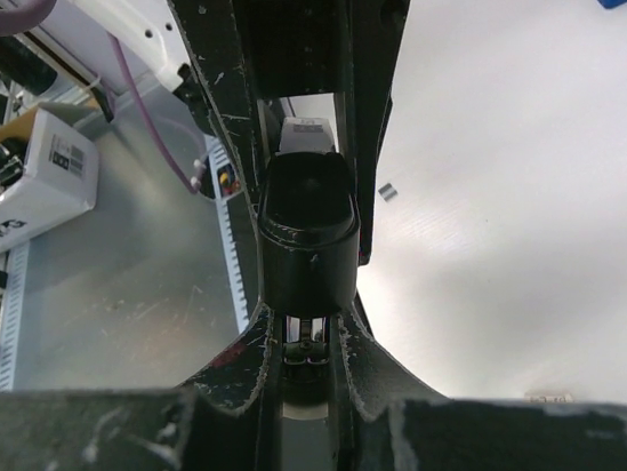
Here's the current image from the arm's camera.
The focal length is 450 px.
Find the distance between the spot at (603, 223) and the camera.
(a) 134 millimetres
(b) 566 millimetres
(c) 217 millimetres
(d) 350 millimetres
(d) 350 millimetres

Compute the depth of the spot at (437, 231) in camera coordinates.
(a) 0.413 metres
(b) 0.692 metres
(a) 0.413 metres

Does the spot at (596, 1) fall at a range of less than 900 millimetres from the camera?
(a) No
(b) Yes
(b) Yes

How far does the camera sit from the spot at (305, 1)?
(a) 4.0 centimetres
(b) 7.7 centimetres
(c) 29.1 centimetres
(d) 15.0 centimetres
(d) 15.0 centimetres

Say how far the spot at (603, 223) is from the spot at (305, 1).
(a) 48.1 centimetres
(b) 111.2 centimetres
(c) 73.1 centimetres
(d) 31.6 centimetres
(d) 31.6 centimetres

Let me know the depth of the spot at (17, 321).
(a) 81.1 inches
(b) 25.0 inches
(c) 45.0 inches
(b) 25.0 inches

